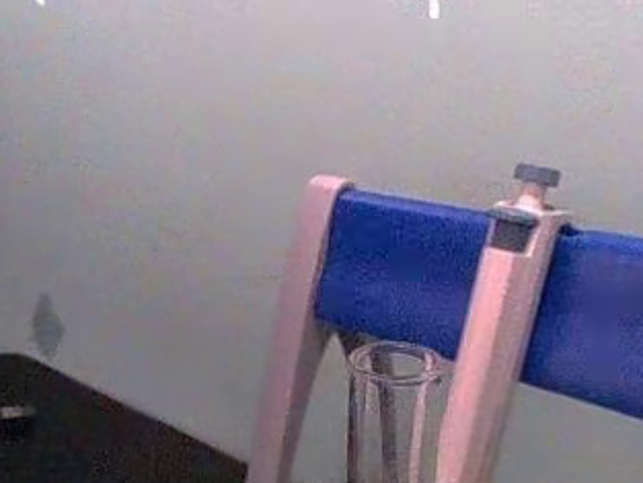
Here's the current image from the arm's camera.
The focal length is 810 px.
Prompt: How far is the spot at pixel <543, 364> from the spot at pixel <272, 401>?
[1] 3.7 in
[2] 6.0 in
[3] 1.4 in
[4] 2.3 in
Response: 2

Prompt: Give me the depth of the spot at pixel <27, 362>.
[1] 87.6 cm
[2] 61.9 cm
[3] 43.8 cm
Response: 1

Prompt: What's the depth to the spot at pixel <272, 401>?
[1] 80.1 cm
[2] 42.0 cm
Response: 2

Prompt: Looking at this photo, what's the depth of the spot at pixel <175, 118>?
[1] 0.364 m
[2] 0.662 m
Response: 2

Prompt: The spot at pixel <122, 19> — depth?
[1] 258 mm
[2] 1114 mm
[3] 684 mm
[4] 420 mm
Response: 3

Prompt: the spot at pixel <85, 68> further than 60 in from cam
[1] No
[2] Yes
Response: 1

